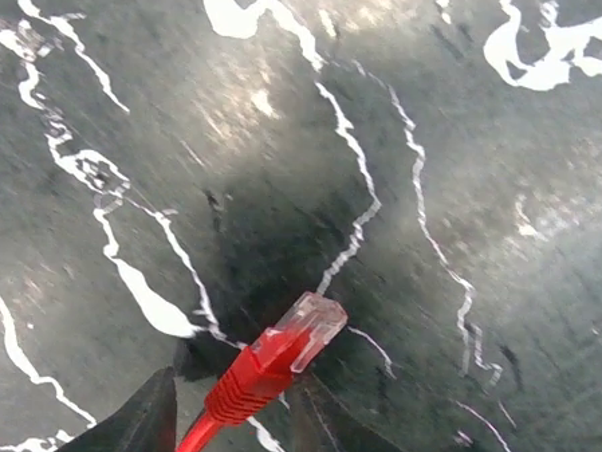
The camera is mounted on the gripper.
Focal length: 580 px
What's the actual width across the red plug?
0.013 m
Work out how far the red plug is from the camera's viewpoint.
[A] 0.298 m
[B] 0.139 m
[B]
